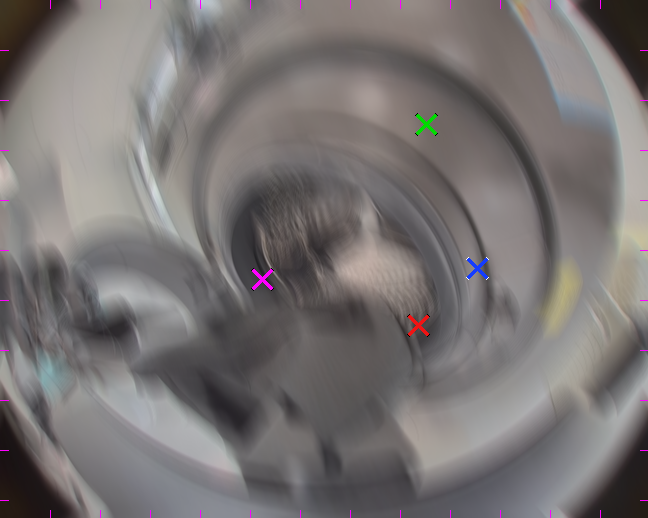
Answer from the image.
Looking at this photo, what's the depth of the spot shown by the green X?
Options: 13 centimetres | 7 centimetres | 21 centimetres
7 centimetres
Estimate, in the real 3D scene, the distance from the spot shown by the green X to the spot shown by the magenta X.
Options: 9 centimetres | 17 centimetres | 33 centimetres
33 centimetres
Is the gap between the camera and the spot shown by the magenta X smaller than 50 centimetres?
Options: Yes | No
Yes
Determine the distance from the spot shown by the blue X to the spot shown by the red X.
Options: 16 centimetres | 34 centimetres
16 centimetres
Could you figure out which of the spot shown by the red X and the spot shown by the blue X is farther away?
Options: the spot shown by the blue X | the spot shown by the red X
the spot shown by the red X
